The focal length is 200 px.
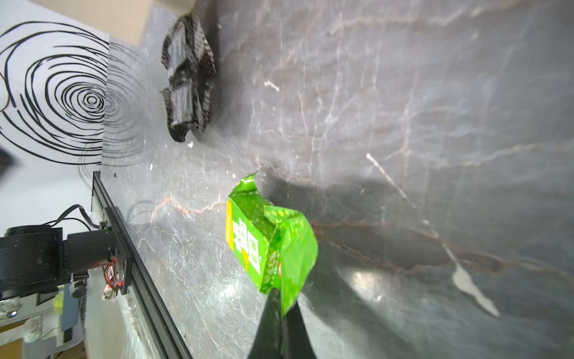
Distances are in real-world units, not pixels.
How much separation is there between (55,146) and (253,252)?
2.302 ft

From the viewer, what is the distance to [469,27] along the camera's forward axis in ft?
0.236

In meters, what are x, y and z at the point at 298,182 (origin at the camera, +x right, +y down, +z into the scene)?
(0.011, 0.002, 0.120)

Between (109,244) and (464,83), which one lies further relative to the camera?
(109,244)

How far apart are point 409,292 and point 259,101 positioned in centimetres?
13.0

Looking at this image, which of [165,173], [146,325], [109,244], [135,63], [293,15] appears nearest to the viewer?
[293,15]

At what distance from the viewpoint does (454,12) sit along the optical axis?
75 millimetres

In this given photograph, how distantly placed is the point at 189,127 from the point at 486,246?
0.222 meters

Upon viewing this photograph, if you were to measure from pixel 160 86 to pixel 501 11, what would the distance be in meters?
0.312

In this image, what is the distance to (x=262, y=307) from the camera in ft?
0.453

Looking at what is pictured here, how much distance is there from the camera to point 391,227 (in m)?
0.088

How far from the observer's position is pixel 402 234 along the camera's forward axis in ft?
0.278

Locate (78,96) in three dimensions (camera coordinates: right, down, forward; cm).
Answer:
(-51.8, -19.5, 51.3)

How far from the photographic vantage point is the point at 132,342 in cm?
31.1

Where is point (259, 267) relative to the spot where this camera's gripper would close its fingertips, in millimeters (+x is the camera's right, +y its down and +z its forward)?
(-11, -10, 4)

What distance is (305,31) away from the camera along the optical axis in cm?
11.8

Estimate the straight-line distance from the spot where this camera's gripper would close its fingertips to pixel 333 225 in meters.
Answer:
0.040

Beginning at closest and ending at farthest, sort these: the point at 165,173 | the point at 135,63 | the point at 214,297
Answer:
the point at 214,297 → the point at 165,173 → the point at 135,63

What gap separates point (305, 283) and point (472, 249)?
7.7 cm

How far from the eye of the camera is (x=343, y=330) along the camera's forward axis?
0.101m

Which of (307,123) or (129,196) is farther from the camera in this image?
(129,196)

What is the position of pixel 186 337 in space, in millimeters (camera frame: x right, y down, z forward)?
(-98, 154, 209)

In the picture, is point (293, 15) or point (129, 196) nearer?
point (293, 15)

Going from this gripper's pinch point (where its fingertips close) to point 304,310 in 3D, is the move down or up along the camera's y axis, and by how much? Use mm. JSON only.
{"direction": "down", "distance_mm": 20}

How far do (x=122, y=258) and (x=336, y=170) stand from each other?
39.3cm

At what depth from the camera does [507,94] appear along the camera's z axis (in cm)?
6.6

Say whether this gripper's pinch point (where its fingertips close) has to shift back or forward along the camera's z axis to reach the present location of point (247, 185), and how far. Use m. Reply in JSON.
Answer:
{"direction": "forward", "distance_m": 0.027}
